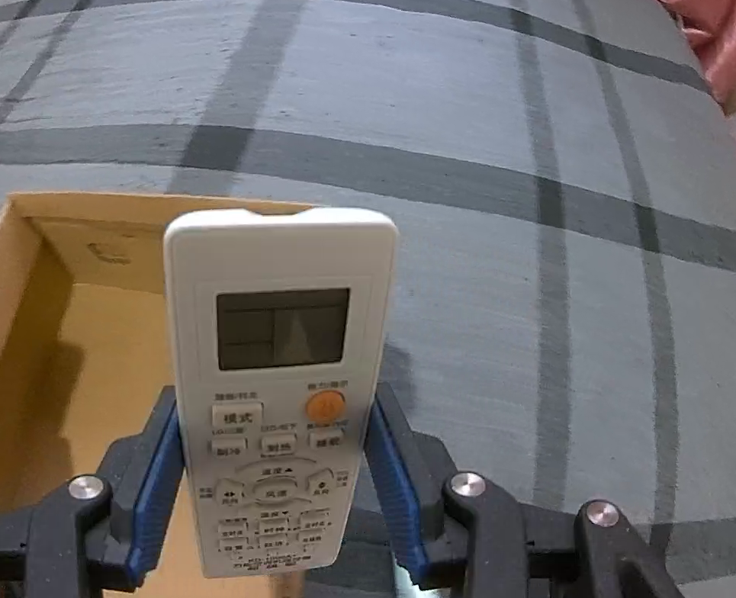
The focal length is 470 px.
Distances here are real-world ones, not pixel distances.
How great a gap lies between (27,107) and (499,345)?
552 millimetres

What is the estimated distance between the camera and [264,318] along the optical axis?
94 mm

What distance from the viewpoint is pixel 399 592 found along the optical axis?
0.822ft

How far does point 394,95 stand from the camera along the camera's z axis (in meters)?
0.439

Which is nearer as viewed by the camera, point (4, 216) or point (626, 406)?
point (4, 216)

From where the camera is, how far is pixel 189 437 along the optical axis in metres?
0.100

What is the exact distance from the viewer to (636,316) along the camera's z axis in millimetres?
362

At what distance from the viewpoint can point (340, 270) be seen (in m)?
0.095

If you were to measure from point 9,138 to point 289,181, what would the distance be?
1.095ft

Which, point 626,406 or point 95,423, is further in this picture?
point 626,406

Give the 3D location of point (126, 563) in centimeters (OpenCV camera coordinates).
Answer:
(-3.7, 4.5, 6.1)

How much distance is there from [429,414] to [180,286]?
25.3 cm

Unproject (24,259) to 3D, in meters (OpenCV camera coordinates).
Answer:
(-0.221, -0.024, 0.245)

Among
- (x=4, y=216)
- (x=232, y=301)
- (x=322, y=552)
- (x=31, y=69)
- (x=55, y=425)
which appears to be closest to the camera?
(x=232, y=301)

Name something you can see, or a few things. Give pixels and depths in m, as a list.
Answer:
- white air-conditioner remote (278, 358): 0.099 m

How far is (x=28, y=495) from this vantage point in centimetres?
25.0

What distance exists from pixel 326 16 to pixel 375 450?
1.748ft

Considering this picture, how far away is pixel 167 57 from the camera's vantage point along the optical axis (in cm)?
44.0
